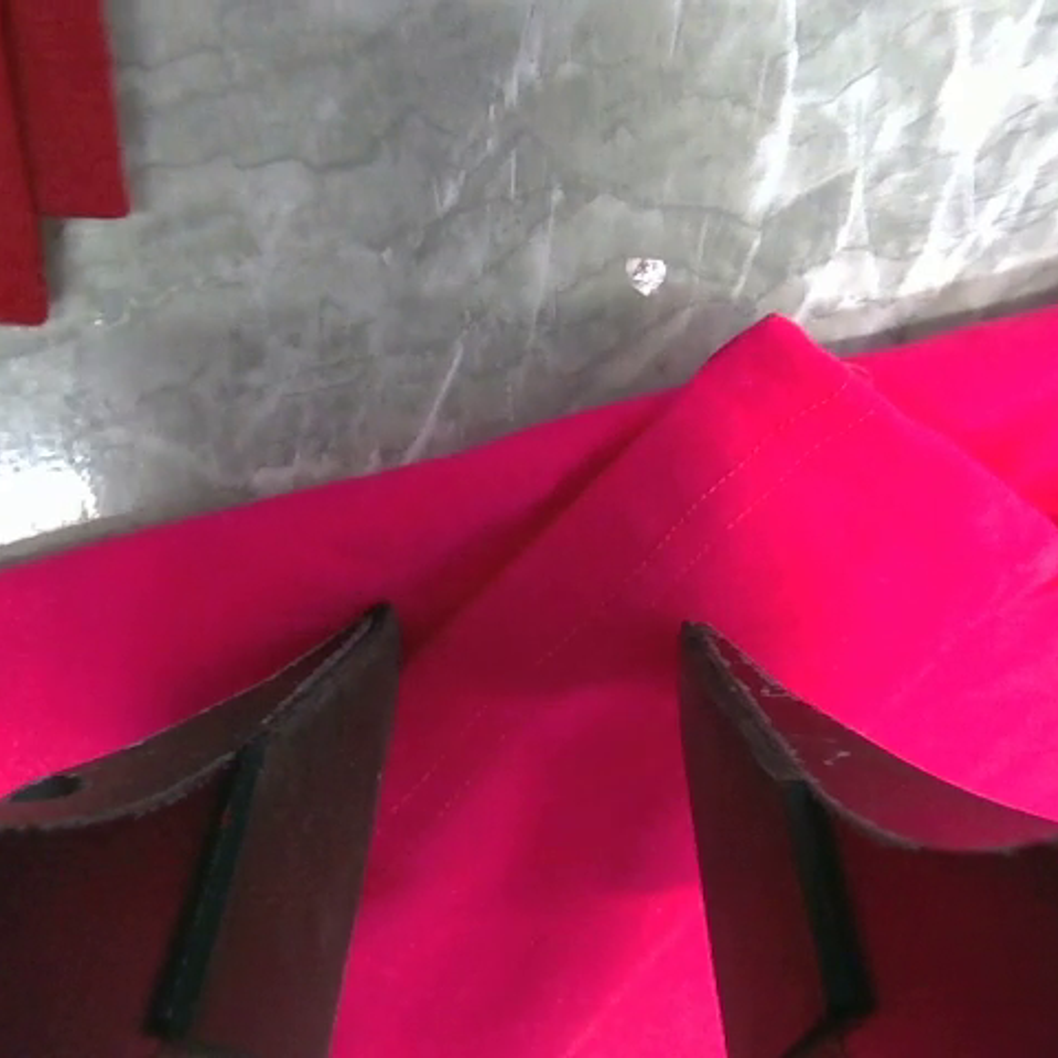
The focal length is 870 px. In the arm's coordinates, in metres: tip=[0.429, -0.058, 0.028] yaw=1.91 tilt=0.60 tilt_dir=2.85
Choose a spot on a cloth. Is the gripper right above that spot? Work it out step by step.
Cloth: at (984, 538)
Where the gripper would land: (537, 637)
Gap right in the image ≈ 0.078 m
Gap up in the image ≈ 0.015 m
Image right, in the arm's axes = (cos(yaw), sin(yaw)) = (cos(1.91), sin(1.91)) = (-0.333, 0.943)
Image up, in the arm's axes = (-sin(yaw), cos(yaw)) = (-0.943, -0.333)
Move = gap right × image right + gap up × image up = 0.078 × (-0.333, 0.943) + 0.015 × (-0.943, -0.333) = (-0.040, 0.069) m
New position = tip + move = (0.429, -0.058) + (-0.040, 0.069) = (0.389, 0.011) m
Distance to move = √((-0.040)² + 0.069²) = 0.080 m
Lined up (within 0.02 m)? 0.080 ≥ 0.02, so no
